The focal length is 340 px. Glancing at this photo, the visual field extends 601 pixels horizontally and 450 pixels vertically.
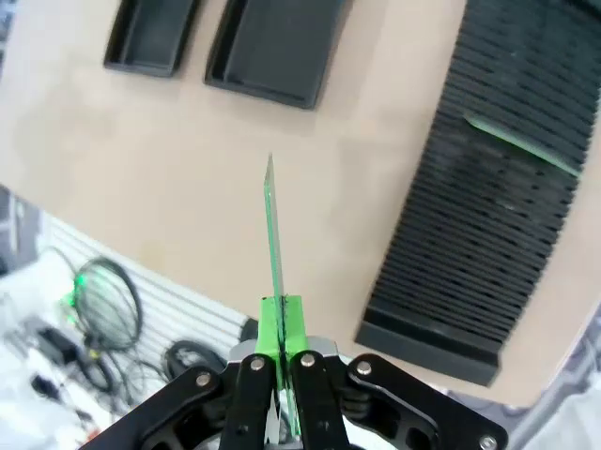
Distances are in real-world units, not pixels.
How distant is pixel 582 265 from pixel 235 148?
1.481 ft

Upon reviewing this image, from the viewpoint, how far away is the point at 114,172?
0.46m

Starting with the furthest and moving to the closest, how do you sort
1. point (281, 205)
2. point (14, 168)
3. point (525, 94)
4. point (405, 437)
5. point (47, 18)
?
point (14, 168) → point (47, 18) → point (281, 205) → point (525, 94) → point (405, 437)

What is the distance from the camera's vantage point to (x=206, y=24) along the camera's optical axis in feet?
1.20

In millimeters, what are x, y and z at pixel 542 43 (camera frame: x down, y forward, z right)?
(-198, 253, 253)

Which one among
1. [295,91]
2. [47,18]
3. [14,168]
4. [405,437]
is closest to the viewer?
[405,437]

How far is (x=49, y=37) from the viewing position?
43.7 centimetres

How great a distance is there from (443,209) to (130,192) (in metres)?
0.42

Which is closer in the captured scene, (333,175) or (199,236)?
(333,175)

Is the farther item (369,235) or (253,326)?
(253,326)

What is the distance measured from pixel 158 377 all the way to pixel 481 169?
2.669 feet

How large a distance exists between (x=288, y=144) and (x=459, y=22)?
0.24m

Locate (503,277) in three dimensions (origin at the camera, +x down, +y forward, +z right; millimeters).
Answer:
(50, 326, 222)

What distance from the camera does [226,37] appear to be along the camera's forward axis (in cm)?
34.4

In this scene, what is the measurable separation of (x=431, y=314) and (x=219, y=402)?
317 mm

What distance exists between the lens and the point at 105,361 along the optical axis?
79.7 centimetres

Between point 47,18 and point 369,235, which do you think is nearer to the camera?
point 369,235

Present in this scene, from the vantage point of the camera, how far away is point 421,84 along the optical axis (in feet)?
1.06

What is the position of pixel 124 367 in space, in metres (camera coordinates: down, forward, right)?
(0.363, 0.777, -0.473)

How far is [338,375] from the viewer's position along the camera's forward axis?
0.338 ft

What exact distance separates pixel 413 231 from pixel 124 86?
43.5 centimetres

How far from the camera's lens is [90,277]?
2.354 feet

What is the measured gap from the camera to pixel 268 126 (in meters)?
0.38
